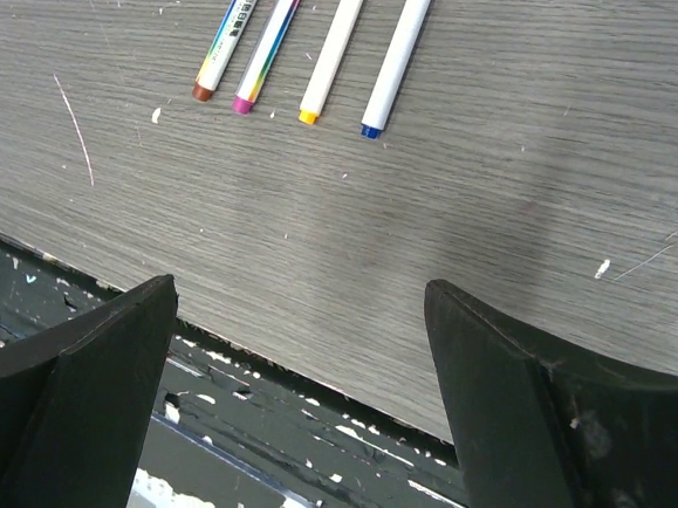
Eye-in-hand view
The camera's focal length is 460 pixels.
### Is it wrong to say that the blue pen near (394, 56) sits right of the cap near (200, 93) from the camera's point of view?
no

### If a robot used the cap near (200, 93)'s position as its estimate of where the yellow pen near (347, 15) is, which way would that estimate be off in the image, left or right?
left

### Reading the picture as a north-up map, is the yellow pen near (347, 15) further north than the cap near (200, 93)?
yes

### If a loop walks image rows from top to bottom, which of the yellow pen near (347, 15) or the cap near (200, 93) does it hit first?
the yellow pen

